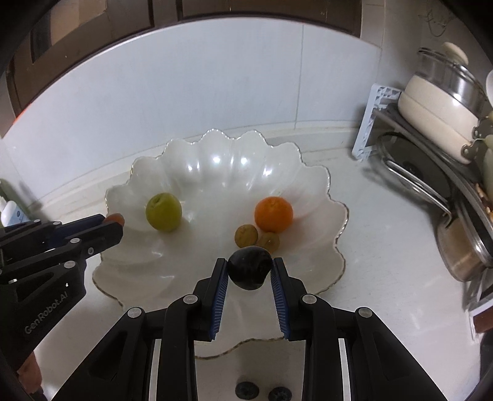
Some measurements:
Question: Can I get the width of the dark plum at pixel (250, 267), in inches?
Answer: Roughly 1.0 inches.

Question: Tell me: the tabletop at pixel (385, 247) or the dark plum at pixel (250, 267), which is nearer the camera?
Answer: The dark plum.

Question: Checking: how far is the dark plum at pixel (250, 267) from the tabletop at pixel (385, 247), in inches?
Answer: Roughly 8.9 inches.

